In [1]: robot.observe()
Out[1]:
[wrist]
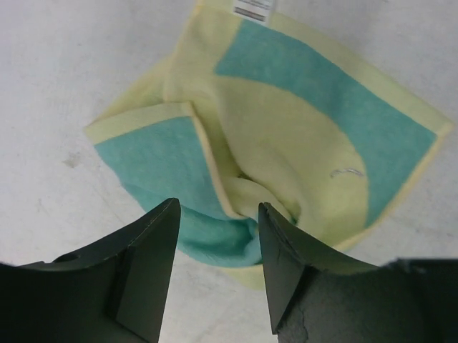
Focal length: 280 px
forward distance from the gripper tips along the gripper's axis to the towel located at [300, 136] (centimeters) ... 10.2
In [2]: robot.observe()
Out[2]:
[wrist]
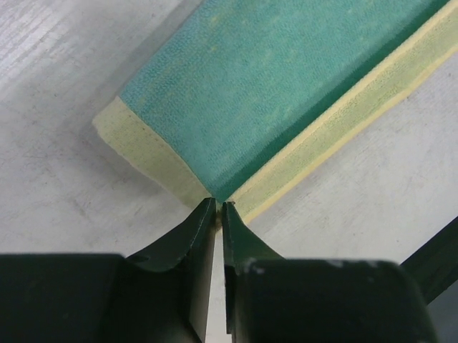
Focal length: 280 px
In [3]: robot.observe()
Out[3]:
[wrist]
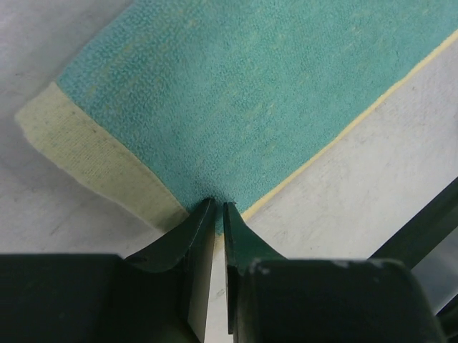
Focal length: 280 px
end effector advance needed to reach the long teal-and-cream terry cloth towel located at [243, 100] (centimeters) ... 2.7
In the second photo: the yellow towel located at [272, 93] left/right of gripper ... right
